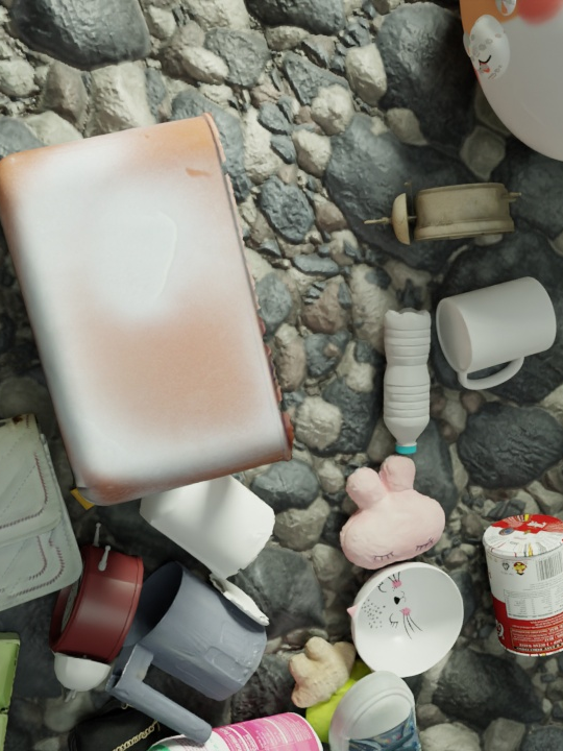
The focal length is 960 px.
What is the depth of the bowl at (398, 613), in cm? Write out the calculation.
Opposite edges: (348, 612), (464, 612)
Physical span ≈ 11.4 cm
Span in the image = 464 - 348 = 116 px
Distance from the camera = focal length · physical span / span in the image = 960 · 11.4 / 116 = 94.3 cm
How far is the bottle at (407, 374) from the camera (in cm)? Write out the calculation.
Opposite edges: (407, 310), (405, 455)
Physical span ≈ 13.7 cm
Span in the image = √((407 - 405)² + (455 - 310)²) = 145 px
Distance from the camera = focal length · physical span / span in the image = 960 · 13.7 / 145 = 90.7 cm
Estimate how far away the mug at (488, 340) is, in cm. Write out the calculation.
Opposite edges: (441, 350), (556, 319)
Physical span ≈ 11.5 cm
Span in the image = √((556 - 441)² + (350 - 319)²) = 119 px
Distance from the camera = focal length · physical span / span in the image = 960 · 11.5 / 119 = 92.8 cm
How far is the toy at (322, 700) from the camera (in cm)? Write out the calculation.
Opposite edges: (351, 643), (306, 718)
Physical span ≈ 8.6 cm
Span in the image = √((351 - 306)² + (718 - 643)²) = 87 px
Distance from the camera = focal length · physical span / span in the image = 960 · 8.6 / 87 = 94.9 cm
